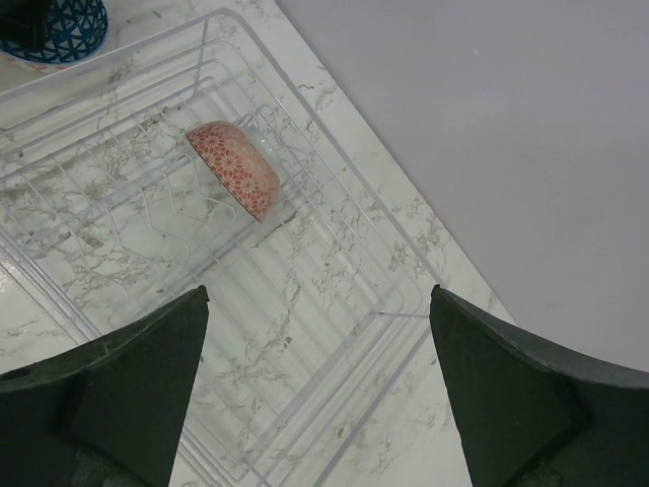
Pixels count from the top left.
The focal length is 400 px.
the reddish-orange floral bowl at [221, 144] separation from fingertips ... 25.2 cm
